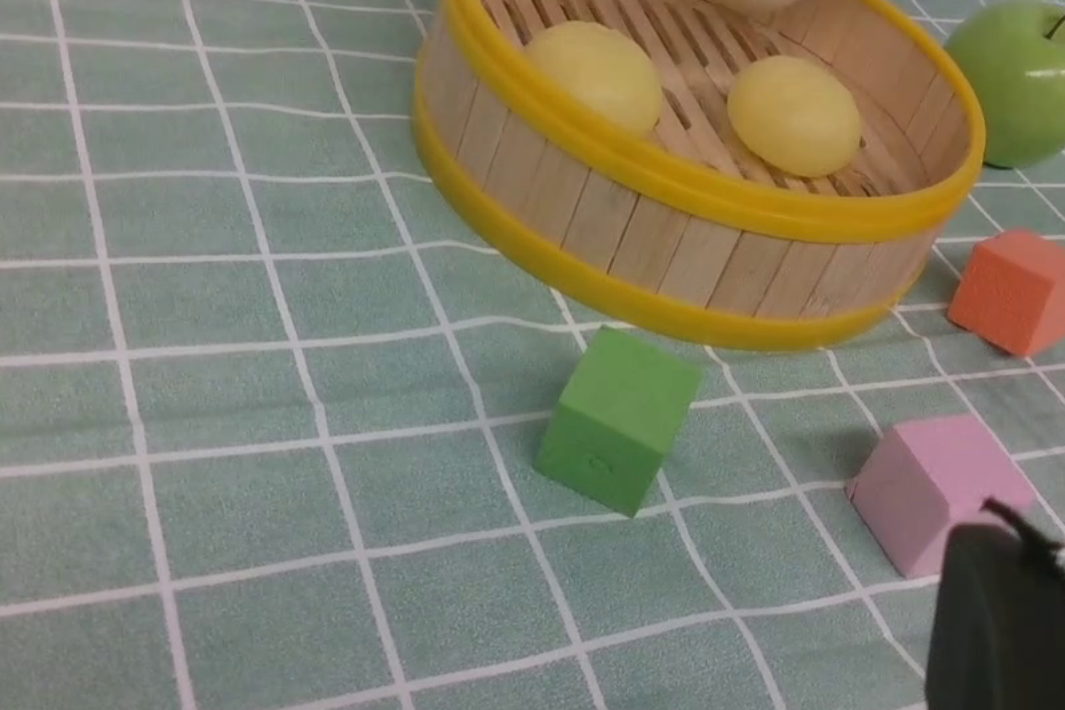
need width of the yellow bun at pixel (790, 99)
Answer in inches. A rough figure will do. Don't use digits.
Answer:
Two inches
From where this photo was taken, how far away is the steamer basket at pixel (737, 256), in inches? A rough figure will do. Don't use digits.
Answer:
Sixteen inches
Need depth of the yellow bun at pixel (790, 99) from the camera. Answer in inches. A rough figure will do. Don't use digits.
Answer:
Eighteen inches
